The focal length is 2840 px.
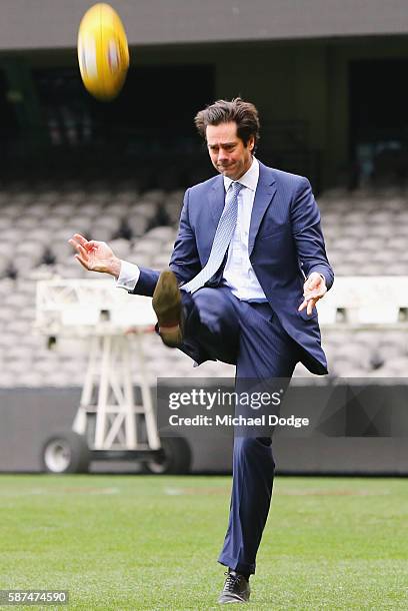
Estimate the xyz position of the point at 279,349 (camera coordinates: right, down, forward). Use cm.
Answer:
(30, 18, 1120)

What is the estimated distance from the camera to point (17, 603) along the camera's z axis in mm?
11172

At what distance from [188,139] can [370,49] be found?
3108 mm

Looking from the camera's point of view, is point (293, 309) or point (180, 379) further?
point (180, 379)

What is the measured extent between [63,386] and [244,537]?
21714 millimetres

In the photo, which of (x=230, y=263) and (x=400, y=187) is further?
(x=400, y=187)

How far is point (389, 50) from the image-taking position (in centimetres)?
4244

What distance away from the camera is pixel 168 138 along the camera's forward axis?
4375 cm

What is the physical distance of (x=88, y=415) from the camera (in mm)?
31672

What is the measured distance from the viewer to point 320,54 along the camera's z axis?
43.1 m

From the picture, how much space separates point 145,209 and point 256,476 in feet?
94.8

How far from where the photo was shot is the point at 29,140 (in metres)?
45.5

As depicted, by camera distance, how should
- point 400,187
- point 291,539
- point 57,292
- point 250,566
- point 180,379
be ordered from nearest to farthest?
point 250,566 → point 180,379 → point 291,539 → point 57,292 → point 400,187

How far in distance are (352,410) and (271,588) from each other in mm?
875

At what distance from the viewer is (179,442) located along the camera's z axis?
3112cm

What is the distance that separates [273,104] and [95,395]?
11.6m

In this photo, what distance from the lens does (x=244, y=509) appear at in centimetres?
1119

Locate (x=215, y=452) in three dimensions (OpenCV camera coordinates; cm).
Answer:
(13, 164, 3159)

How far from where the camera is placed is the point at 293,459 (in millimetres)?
30859

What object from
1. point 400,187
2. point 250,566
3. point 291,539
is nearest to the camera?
point 250,566

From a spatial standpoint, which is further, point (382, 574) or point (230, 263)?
point (382, 574)

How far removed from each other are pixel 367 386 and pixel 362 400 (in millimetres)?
12557

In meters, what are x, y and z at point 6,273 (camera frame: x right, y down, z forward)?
(-2.73, -0.45, 39.25)
